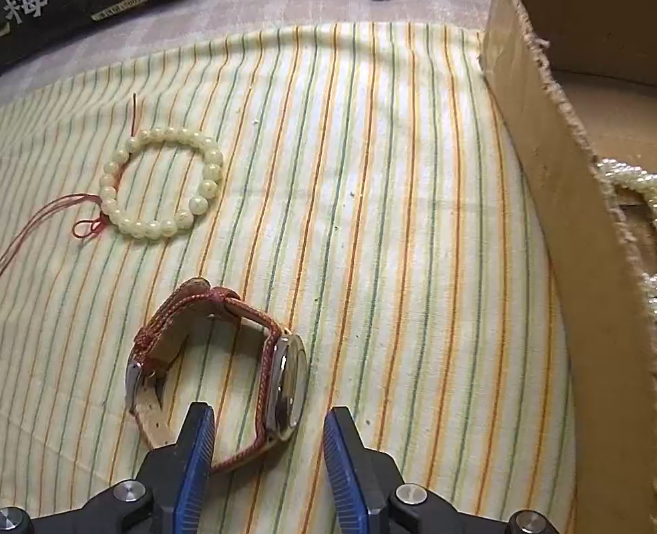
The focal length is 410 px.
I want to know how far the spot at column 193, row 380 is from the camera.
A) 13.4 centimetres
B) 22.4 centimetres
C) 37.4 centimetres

A) 13.4 centimetres

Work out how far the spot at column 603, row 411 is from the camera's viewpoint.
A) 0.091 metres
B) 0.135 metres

A) 0.091 metres

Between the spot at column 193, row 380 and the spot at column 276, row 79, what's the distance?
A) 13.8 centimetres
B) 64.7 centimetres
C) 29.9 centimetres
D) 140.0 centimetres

A) 13.8 centimetres

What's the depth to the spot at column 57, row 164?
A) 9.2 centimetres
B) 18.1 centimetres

B) 18.1 centimetres

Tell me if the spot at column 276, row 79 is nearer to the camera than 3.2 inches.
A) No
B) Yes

A) No

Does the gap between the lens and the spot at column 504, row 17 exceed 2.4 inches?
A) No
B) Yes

B) Yes

